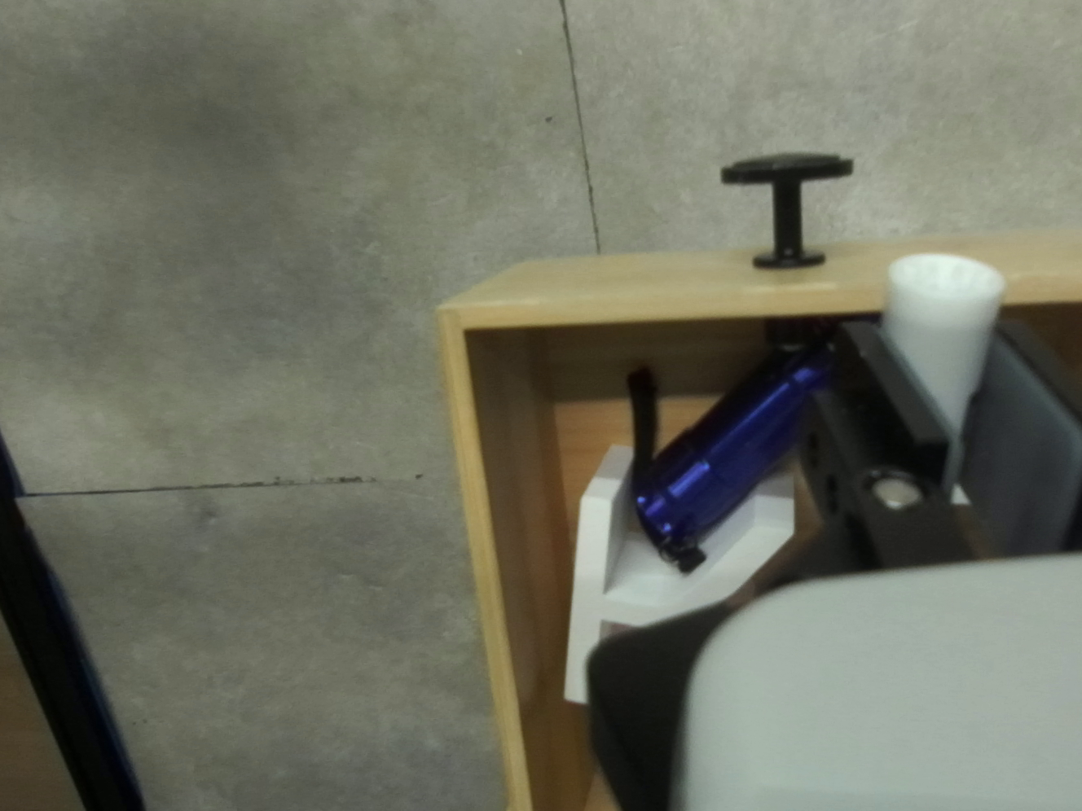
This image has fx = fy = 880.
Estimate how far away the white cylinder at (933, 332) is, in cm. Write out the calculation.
Real size ≈ 1.8 cm
Opposite edges: (882, 316), (985, 348)
Size in pixels = √((985 − 882)² + (348 − 316)²) = 108 px
Distance = focal length × real size / size in pixels = 880 × 1.8 / 108 = 14.7 cm
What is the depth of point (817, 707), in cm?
7.1
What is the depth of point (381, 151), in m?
0.344
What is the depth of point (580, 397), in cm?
26.6
